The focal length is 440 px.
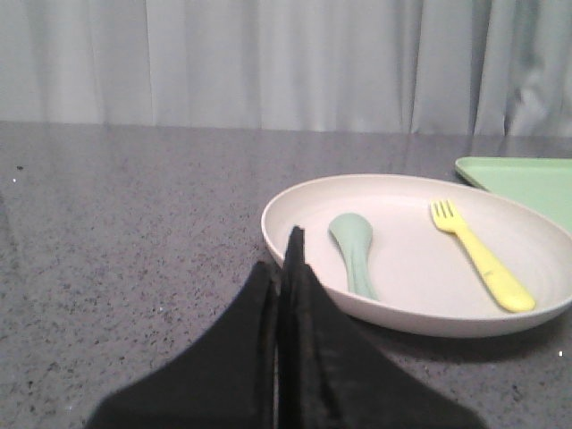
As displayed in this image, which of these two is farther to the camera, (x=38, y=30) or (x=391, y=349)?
(x=38, y=30)

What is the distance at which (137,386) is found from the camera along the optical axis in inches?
2.44

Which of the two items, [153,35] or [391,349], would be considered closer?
[391,349]

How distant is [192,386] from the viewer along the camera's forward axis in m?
0.063

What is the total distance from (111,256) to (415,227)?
0.824 ft

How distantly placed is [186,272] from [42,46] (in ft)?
1.902

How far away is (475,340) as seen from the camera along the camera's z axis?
0.254 metres

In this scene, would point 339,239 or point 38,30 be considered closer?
point 339,239

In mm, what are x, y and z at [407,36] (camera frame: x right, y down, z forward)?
(194, -256, 712)

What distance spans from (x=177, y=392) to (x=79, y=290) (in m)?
0.259

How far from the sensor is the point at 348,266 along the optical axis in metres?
0.312

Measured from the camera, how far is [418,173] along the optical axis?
0.551m

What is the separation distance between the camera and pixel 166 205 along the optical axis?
42.7 cm

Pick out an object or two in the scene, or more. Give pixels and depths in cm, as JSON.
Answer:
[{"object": "fork", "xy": [480, 255], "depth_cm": 32.3}, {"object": "green-grey spoon", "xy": [355, 251], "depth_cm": 32.4}]

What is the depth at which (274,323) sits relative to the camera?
106 millimetres

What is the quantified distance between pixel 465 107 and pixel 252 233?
53.5 centimetres

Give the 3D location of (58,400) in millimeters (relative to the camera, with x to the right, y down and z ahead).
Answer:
(-105, 95, 204)

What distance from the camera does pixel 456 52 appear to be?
719mm
